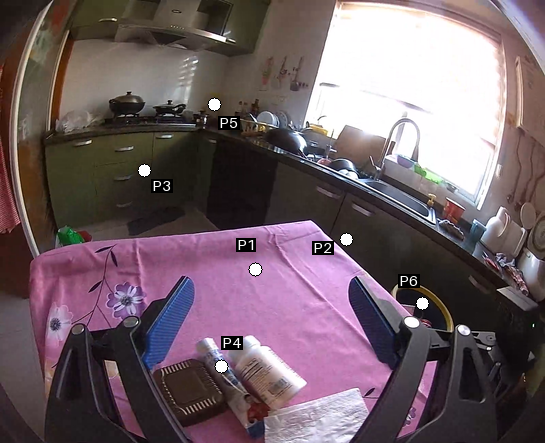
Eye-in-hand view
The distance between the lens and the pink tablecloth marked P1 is 354 mm.
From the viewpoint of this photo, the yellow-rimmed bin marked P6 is 472 mm away.
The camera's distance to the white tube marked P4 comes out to 165 mm.
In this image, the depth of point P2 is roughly 862 mm.
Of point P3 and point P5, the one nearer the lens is point P3.
